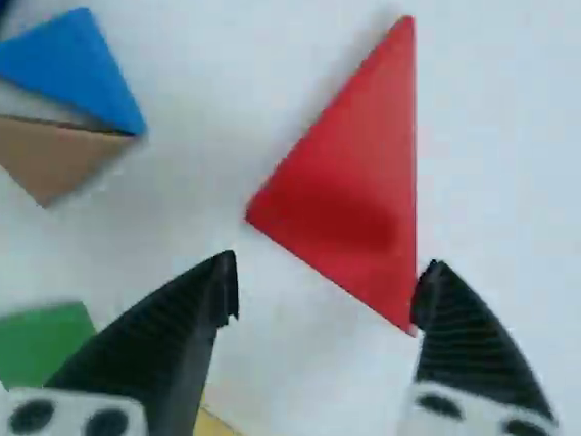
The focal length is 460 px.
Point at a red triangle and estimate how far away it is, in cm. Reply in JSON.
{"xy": [356, 181], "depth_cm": 13.7}
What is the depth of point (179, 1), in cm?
12.0
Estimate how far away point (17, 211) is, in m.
0.145
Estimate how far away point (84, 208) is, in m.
0.144
